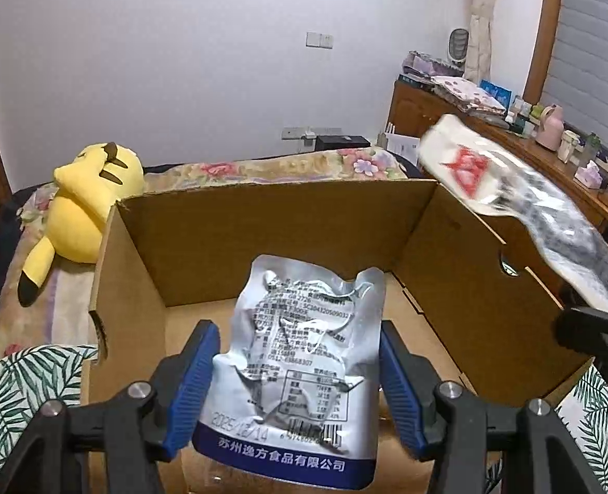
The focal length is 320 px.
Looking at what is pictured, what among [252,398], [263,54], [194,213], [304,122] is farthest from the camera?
[304,122]

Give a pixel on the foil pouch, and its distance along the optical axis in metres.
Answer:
[300, 368], 0.104 metres

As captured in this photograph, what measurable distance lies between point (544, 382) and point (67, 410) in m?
0.303

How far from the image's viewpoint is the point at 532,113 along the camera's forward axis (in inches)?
52.18

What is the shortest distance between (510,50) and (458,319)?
6.515 ft

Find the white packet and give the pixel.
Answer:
[534, 213]

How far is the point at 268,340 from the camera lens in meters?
0.110

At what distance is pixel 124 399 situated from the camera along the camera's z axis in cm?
6.9

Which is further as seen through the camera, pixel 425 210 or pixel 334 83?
pixel 334 83

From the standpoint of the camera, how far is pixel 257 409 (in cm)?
9.8

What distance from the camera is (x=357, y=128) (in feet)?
6.849

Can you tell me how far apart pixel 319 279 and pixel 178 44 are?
1734 millimetres

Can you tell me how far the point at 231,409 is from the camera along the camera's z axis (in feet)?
0.326

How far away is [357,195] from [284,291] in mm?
185

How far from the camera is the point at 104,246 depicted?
175 mm

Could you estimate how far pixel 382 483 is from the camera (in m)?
0.188

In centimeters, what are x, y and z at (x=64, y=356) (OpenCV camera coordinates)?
(-22.3, 10.3, 22.3)

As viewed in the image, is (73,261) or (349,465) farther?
(73,261)

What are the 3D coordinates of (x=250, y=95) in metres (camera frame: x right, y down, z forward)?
(-0.307, -0.873, 1.679)
